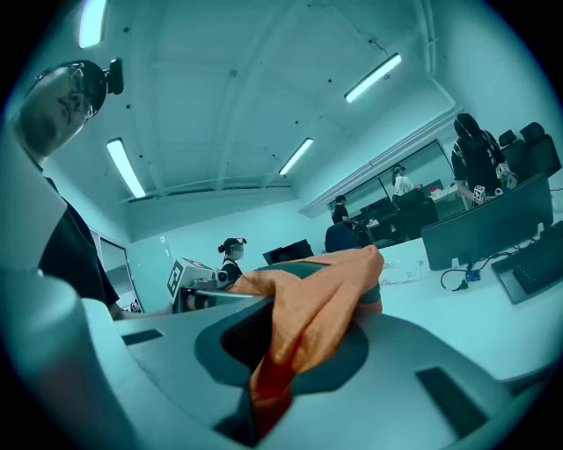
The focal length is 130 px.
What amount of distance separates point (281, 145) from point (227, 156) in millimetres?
1296

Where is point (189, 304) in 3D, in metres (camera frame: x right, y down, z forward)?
(-0.137, 0.113, 0.156)

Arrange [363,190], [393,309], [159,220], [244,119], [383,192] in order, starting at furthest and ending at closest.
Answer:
[363,190], [383,192], [159,220], [244,119], [393,309]

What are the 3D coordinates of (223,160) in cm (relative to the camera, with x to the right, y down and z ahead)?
(-120.9, -139.7, 244.4)

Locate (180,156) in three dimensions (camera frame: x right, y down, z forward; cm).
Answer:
(-197.3, -139.9, 202.4)

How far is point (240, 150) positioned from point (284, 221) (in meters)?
2.189

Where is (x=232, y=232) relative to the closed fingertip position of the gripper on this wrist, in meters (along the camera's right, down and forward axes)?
(-1.184, 0.057, 2.961)

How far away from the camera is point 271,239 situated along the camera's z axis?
344.1 cm

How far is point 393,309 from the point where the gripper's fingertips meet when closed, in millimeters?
690

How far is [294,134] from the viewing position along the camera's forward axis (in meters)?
2.624

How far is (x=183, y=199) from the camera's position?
282.4 centimetres

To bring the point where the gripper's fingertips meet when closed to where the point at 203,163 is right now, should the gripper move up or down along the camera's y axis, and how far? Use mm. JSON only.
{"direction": "up", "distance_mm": 1452}

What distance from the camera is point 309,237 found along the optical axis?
4.023m

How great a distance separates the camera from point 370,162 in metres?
2.423

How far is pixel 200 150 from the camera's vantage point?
2142 mm

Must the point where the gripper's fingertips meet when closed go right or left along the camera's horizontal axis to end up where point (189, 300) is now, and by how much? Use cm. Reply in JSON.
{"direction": "left", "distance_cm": 13.0}

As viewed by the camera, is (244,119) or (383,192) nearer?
(244,119)

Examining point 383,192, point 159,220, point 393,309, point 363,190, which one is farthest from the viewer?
point 363,190

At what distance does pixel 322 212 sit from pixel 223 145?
3316 millimetres

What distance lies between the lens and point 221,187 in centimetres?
330.4

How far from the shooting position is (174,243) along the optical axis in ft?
7.823

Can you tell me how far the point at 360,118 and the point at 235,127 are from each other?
9.571ft

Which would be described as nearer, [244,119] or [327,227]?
[244,119]

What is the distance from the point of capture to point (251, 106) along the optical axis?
173.1 cm

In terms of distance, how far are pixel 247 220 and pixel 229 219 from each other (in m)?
0.470

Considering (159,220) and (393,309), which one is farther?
(159,220)

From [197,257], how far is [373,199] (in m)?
4.469
